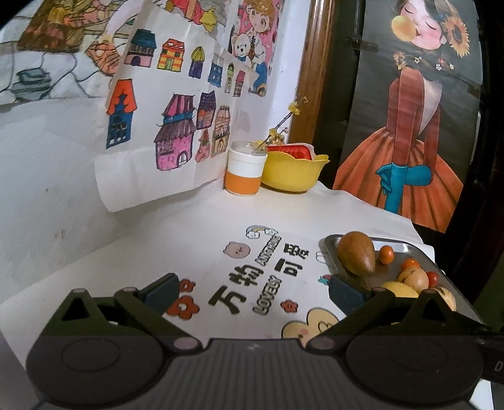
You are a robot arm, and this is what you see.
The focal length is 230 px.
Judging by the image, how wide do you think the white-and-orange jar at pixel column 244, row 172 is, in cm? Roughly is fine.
approx. 8 cm
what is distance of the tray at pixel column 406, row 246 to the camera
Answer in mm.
approx. 369 mm
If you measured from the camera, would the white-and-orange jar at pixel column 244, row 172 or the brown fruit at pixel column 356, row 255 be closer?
the brown fruit
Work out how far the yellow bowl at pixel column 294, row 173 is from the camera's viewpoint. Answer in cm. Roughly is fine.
approx. 53 cm
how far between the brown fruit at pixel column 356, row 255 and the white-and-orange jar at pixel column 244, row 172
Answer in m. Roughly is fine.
approx. 0.29 m
